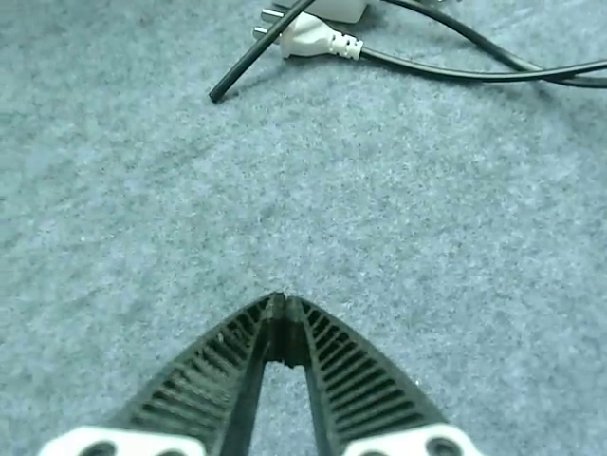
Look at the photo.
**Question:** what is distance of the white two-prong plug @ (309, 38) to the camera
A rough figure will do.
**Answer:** Roughly 21 cm

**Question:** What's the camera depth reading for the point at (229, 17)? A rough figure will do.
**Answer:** Roughly 22 cm

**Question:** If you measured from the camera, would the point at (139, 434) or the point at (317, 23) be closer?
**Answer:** The point at (139, 434)

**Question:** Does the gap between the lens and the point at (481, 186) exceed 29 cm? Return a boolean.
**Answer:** False

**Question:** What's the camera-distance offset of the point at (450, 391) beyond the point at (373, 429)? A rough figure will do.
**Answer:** Roughly 7 cm

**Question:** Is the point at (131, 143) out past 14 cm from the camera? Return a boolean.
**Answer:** True

